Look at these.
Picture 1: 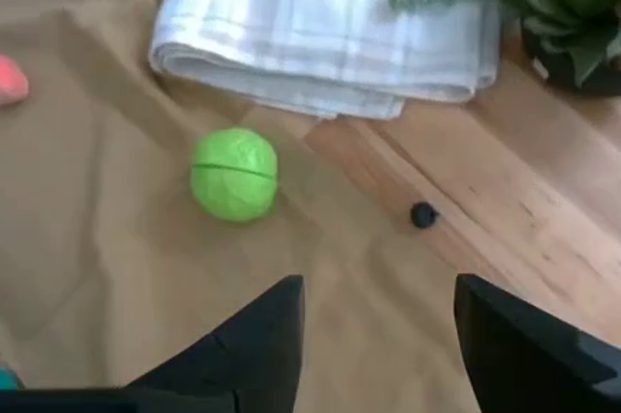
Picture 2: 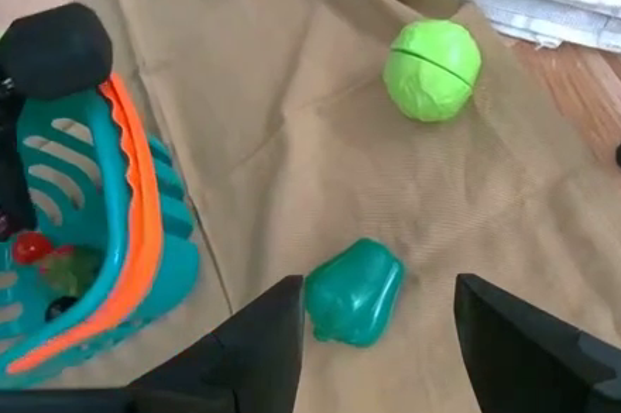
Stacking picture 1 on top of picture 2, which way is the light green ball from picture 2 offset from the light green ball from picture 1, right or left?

Right

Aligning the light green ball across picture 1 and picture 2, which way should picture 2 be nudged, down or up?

Down

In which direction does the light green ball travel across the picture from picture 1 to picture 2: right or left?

Right

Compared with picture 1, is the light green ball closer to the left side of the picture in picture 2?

No

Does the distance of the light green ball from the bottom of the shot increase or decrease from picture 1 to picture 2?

Increase

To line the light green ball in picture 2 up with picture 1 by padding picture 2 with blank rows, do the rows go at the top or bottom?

Top

